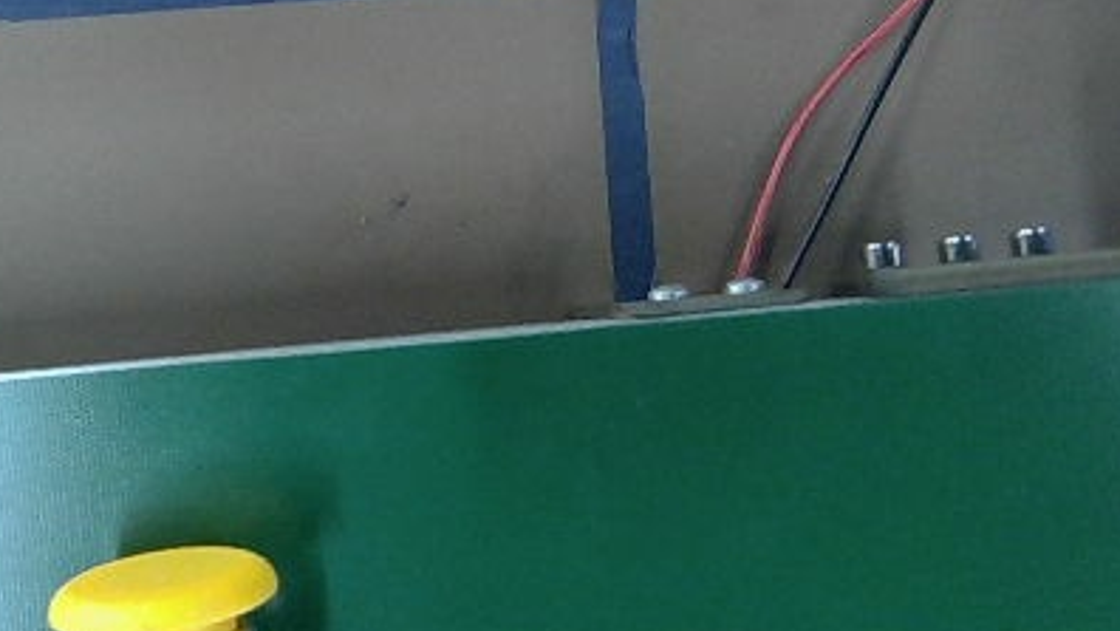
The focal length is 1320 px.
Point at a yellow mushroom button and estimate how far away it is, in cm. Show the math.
Pixel: (154, 604)
Edges: (48, 619), (275, 588)
Size in pixels = sqrt((275 - 48)^2 + (619 - 588)^2) = 229 px
Actual size: about 4.0 cm
Distance from the camera = focal length * actual size / size in pixels = 1320 * 4.0 / 229 = 23.1 cm
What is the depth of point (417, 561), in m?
0.246
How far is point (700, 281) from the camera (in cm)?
31.4
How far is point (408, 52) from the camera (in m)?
0.320
